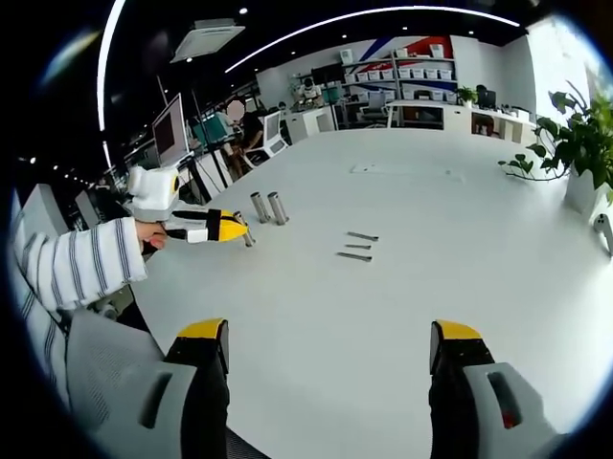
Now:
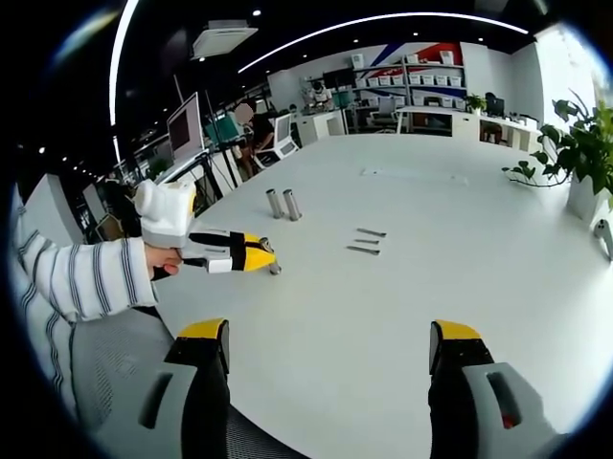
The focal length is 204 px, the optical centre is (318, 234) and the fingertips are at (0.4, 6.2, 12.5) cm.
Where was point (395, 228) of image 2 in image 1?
[387, 227]
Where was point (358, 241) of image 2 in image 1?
[349, 246]
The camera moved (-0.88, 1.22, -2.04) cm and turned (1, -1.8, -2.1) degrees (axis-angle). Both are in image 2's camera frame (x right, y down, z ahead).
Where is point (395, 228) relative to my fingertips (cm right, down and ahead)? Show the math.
In image 1: (387, 227)
Lens distortion: small
With the camera's turn undone = (387, 227) rotated by (-1, 1.8, 2.1) degrees = (394, 233)
Parallax in y = 233 - 228 = 5 px, too small to triangulate
Depth by eye ≈ 33.0 cm
Right of the camera ≈ 13.0 cm
Down from the camera ≈ -1.1 cm
From the fingertips = (right, down, depth) - fingertips = (13.0, -1.1, 33.0) - (0.4, 6.2, 12.5) = (12.6, -7.3, 20.5) cm
Would closing now pinch that exact spot? no
